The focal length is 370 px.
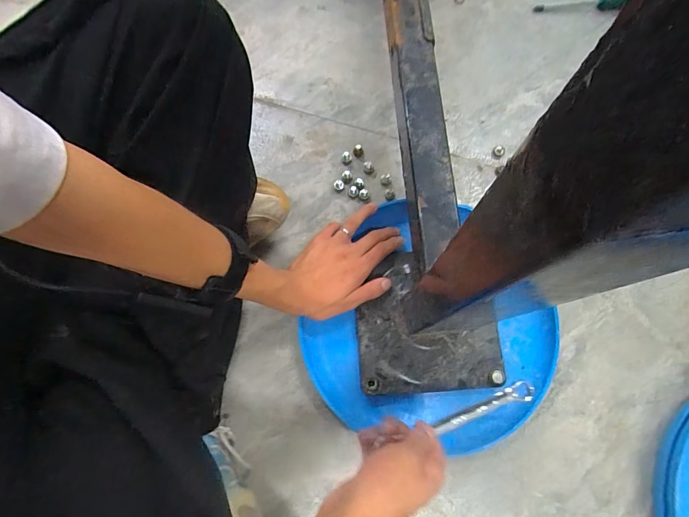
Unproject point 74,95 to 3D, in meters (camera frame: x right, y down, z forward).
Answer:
(-0.243, -0.147, 0.337)

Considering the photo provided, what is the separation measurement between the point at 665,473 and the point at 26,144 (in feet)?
2.03

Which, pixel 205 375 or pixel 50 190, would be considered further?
pixel 205 375

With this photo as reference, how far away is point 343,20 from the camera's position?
0.59 meters

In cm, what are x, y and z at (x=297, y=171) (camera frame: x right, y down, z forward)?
(-6.6, -12.1, 52.3)

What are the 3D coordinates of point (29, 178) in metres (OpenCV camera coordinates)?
(-0.156, -0.039, 0.185)

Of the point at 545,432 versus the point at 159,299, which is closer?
the point at 159,299

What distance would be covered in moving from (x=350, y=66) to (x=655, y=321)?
53.6 centimetres

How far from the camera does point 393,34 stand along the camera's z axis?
426 mm

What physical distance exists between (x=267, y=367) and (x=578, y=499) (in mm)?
377

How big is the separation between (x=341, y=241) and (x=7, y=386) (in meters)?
0.33

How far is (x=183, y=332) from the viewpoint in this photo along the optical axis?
385mm

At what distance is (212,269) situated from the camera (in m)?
0.29

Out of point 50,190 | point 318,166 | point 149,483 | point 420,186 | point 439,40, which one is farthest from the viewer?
point 439,40

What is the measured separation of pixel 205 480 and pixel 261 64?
55.4 cm

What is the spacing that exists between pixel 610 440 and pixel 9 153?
58.4 cm

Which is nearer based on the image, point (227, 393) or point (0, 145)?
point (0, 145)

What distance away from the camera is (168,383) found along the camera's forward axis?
361mm

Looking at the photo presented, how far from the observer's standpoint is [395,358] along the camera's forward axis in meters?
0.43

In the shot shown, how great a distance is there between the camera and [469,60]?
574 mm

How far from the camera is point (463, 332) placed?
423 mm

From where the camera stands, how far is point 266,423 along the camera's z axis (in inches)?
17.27

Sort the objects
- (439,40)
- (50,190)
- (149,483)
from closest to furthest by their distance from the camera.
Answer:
(50,190) → (149,483) → (439,40)
